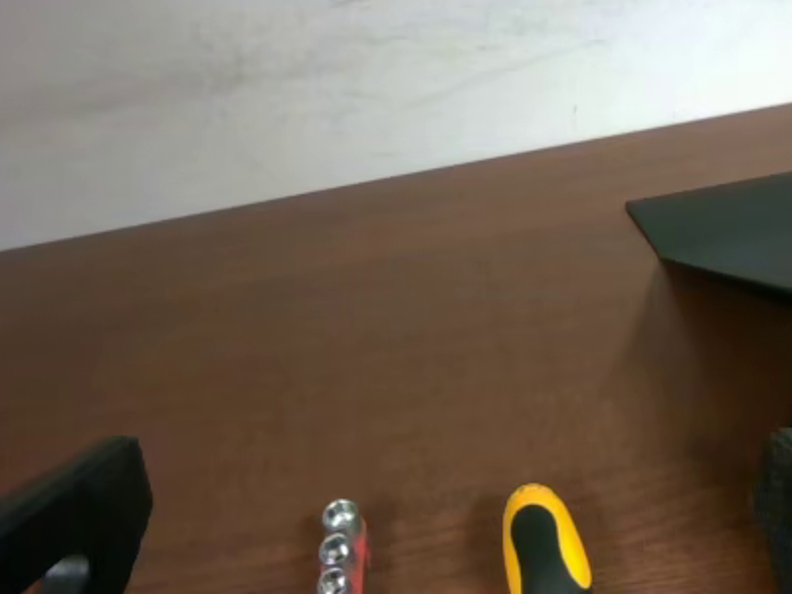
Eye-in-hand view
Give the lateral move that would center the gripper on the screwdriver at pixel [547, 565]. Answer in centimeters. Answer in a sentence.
For the fingers to line up with the screwdriver at pixel [547, 565], the hand should shift 3.3 centimeters right.

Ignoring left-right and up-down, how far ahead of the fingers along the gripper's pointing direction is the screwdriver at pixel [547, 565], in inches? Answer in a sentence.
The approach depth from the fingertips to the screwdriver at pixel [547, 565] is about 3.3 inches.

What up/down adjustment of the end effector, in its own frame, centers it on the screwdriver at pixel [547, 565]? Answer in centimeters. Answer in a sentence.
The gripper's vertical error to the screwdriver at pixel [547, 565], expressed in its own frame, is 13.3 centimeters down.

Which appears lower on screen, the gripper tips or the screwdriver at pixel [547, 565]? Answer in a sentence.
In the photo, the screwdriver at pixel [547, 565] appears lower than the gripper tips.

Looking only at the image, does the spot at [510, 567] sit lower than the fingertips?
Yes.

